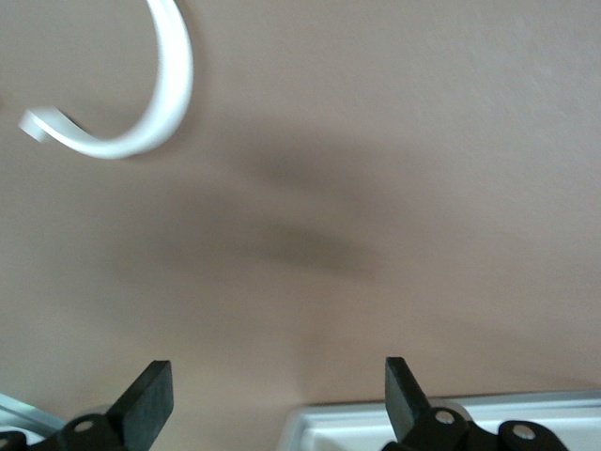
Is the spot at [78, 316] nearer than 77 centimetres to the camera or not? yes
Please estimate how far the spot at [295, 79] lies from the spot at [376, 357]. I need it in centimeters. 24.8
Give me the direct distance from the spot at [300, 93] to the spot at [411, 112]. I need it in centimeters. 8.3
